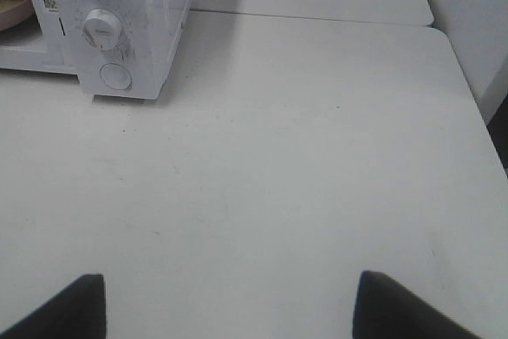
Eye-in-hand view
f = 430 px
**Question:** How far into the scene is the round button @ (115, 77), counting from the camera?
**Answer:** 50.2 cm

**Question:** Using the camera on the wrist, should the hand be nudged up or down to point right at the round knob @ (102, 28)?
**Answer:** up

**Question:** Could you tell me how far to the left or right the white microwave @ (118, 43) is from the fingers?
**Answer:** left by 11.2 cm

**Question:** Left or right of the gripper: the round knob @ (102, 28)?
**Answer:** left

**Question:** L/R offset to the round button @ (115, 77) from the tips?
**Answer:** left by 12.4 cm

**Question:** In the wrist image, what vertical offset does the white microwave have from the end effector's pointing axis?
**Answer:** up by 5.3 cm

**Question:** After going 60 cm forward, am I still short of the round knob @ (102, 28)? Write 1 for yes and 0 for no.
**Answer:** 0

